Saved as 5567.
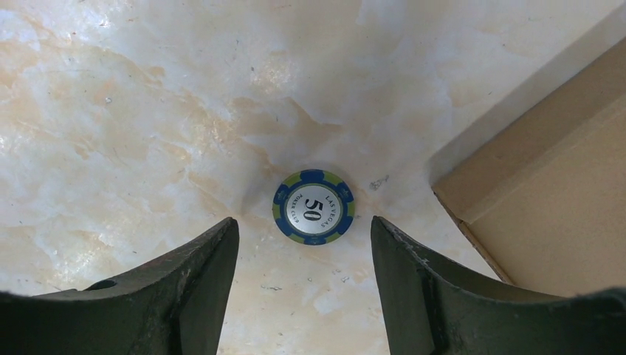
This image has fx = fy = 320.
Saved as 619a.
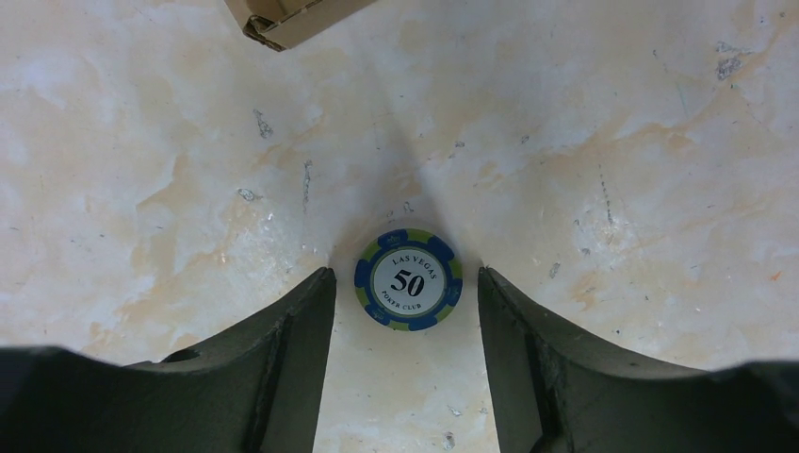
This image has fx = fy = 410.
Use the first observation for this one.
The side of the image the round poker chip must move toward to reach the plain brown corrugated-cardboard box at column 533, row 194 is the right.
